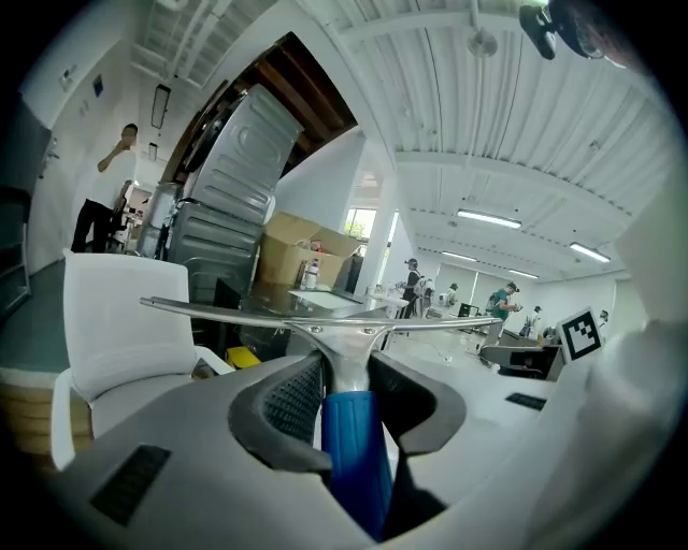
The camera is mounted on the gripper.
Measured from the camera, the spot at pixel (396, 247) is 4.3 meters away.
Seen from the camera, the spot at pixel (369, 135) lies at a depth of 1.7 meters.
The depth at the spot at pixel (416, 182) is 2.8 meters.
Of the spot at pixel (346, 215) and the spot at pixel (421, 262), the camera is farther from the spot at pixel (421, 262).
The distance from the spot at pixel (369, 135) to the spot at pixel (438, 163) is 1.1 meters.
